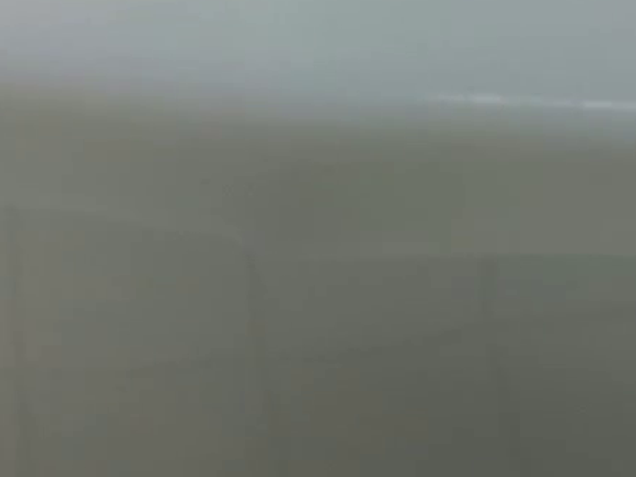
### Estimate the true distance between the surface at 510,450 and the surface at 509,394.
about 1.7cm

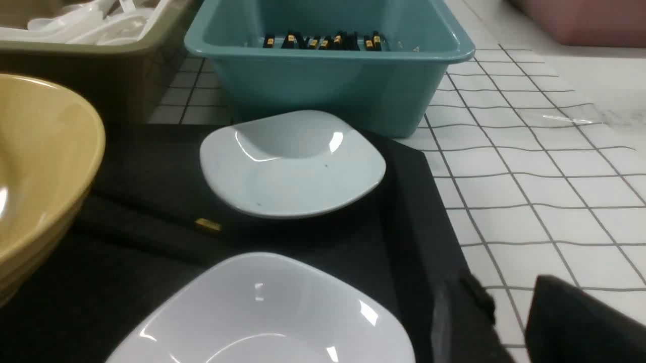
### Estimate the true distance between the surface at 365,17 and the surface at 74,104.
about 40.8cm

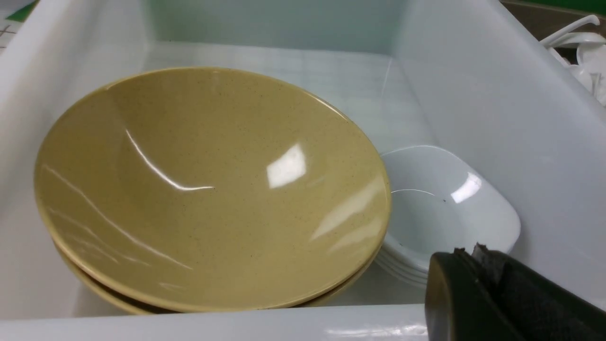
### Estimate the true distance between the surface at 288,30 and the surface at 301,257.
about 38.1cm

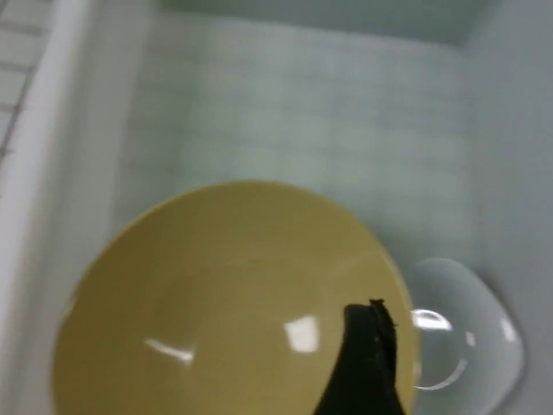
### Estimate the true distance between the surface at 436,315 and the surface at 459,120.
about 21.3cm

